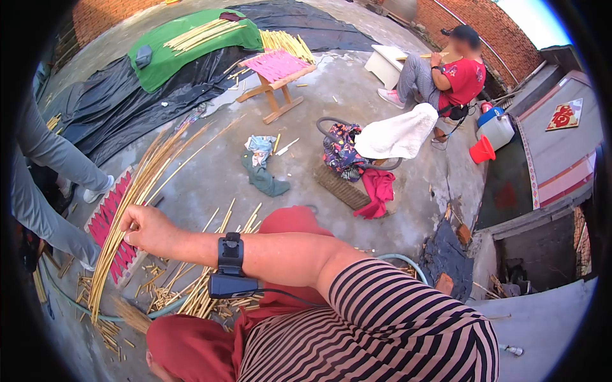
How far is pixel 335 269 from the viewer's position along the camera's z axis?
254 millimetres

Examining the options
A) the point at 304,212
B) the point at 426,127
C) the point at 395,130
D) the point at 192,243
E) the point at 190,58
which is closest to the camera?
the point at 192,243

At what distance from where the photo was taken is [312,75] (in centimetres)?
119.9

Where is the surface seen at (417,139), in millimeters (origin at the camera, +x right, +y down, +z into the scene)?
(325, -156, 521)

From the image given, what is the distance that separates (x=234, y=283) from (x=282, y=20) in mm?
2426

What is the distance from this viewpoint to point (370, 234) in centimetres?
89.0

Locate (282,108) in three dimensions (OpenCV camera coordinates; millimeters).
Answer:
(-149, -441, 974)

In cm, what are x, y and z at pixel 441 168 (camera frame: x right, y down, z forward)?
(104.7, -17.7, 131.1)

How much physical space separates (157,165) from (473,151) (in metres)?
2.579

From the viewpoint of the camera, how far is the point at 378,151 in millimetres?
626

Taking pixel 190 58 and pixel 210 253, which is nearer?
pixel 210 253

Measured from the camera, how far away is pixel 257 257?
0.837ft

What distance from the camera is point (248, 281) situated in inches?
9.69

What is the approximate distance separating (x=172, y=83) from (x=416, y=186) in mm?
1626

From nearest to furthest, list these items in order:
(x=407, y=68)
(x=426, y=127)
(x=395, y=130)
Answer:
(x=426, y=127) → (x=395, y=130) → (x=407, y=68)

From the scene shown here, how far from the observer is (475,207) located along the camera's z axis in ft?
4.433

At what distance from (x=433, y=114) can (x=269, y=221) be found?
20.86 inches

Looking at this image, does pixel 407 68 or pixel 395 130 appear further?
pixel 407 68

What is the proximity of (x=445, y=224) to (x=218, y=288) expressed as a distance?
1377 millimetres

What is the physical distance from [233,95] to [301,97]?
390 mm

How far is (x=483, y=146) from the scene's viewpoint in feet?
4.738

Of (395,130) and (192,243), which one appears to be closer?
(192,243)

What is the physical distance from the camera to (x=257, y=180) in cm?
79.2
